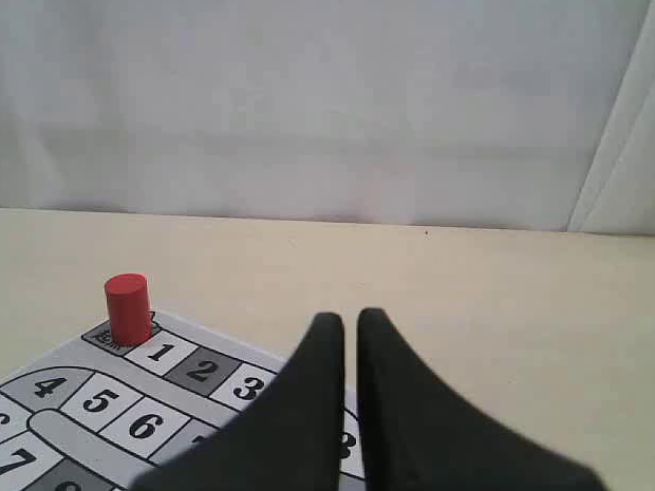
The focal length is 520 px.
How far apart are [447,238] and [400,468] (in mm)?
660

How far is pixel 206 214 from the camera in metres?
0.736

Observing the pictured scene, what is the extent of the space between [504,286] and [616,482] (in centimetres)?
25.5

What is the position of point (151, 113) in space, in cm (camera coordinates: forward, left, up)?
(66.6, 22.5, 16.9)

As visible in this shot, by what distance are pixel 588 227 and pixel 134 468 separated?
64.1 cm

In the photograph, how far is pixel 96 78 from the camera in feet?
2.115

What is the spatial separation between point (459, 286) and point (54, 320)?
413mm

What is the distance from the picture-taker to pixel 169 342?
47.4cm

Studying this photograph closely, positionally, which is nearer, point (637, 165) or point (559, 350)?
point (559, 350)

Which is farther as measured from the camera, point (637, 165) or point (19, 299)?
point (637, 165)

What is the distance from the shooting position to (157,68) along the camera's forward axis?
0.637m

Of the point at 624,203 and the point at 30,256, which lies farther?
the point at 624,203

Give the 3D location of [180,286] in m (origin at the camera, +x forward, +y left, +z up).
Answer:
(0.557, 0.157, -0.044)

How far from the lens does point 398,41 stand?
617 mm

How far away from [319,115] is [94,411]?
427 mm

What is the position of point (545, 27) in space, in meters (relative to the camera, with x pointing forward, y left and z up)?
(0.606, -0.256, 0.255)

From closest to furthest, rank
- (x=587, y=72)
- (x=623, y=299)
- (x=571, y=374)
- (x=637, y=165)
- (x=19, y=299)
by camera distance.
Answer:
(x=571, y=374) → (x=19, y=299) → (x=623, y=299) → (x=587, y=72) → (x=637, y=165)

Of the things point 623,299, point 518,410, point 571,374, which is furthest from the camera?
point 623,299

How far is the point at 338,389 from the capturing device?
8.9 cm

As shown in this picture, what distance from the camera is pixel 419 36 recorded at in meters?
0.614

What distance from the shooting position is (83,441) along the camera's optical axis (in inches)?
14.69

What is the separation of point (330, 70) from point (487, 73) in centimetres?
19.3

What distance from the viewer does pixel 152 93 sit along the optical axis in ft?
2.142
